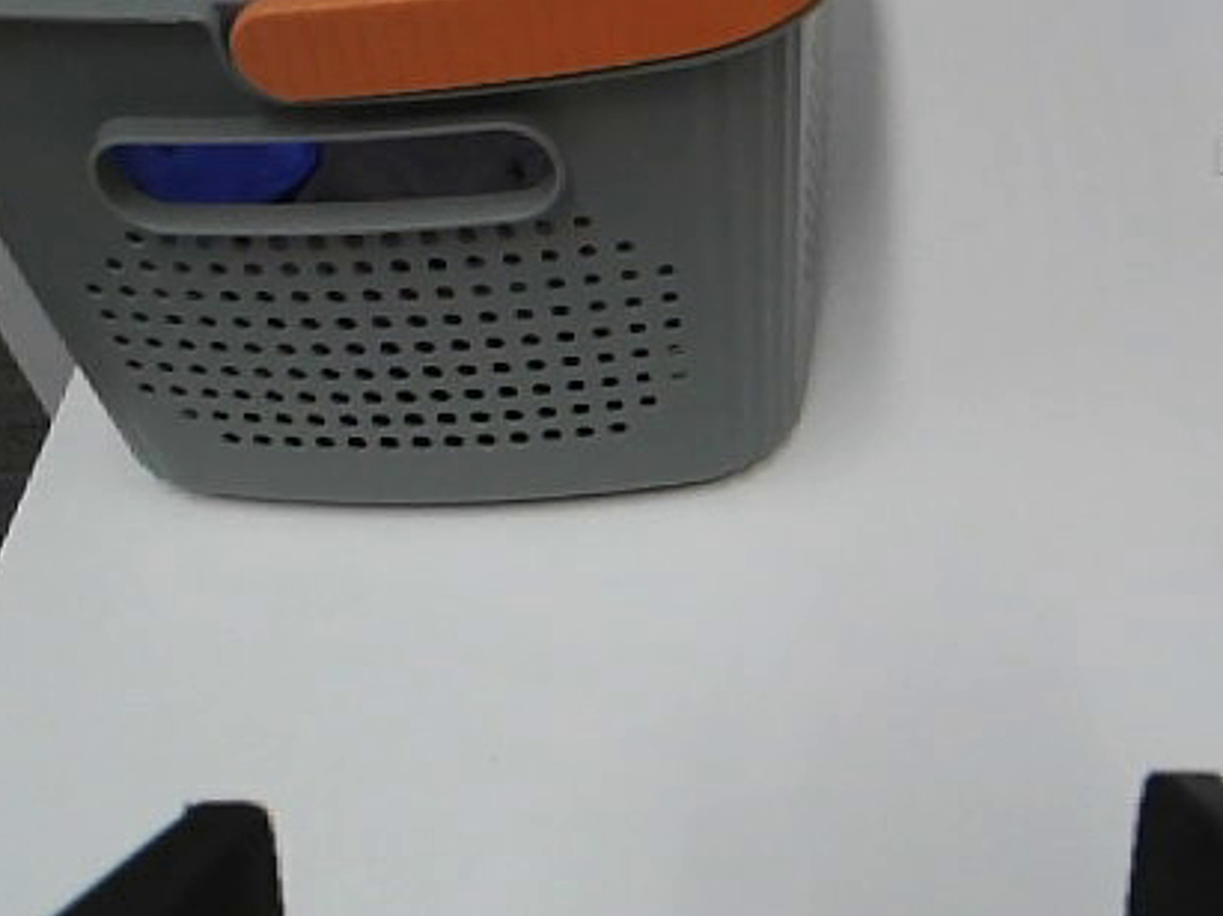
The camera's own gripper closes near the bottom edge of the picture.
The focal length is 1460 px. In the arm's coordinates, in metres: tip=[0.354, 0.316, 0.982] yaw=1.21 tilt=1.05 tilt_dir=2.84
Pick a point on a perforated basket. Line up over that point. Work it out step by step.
Perforated basket: pixel (593, 325)
Going straight down, the gripper lands: below the picture
Offset right in the picture ≈ -0.041 m
Offset up in the picture ≈ 0.252 m
Picture right, in the arm's axes = (cos(yaw), sin(yaw)) = (cos(1.21), sin(1.21)) = (0.353, 0.936)
Picture up, in the arm's axes = (-sin(yaw), cos(yaw)) = (-0.936, 0.353)
Move = offset right × picture right + offset up × picture up = -0.041 × (0.353, 0.936) + 0.252 × (-0.936, 0.353) = (-0.250, 0.051) m
Target = tip + move = (0.354, 0.316) + (-0.250, 0.051) = (0.104, 0.367) m
Length of the move = √((-0.250)² + 0.051²) = 0.255 m
Lined up already (within 0.02 m)? 0.255 ≥ 0.02, so no
